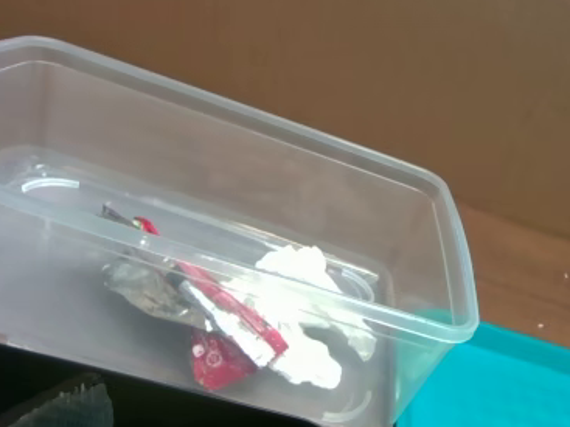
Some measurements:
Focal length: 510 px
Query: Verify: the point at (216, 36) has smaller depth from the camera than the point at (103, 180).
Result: no
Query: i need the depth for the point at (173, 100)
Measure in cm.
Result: 37.7 cm
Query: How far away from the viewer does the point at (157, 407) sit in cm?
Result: 23.3 cm
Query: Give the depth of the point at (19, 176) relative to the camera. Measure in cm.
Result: 39.6 cm
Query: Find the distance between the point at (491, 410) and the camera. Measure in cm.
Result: 31.9 cm
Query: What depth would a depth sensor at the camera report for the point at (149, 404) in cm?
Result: 23.3 cm
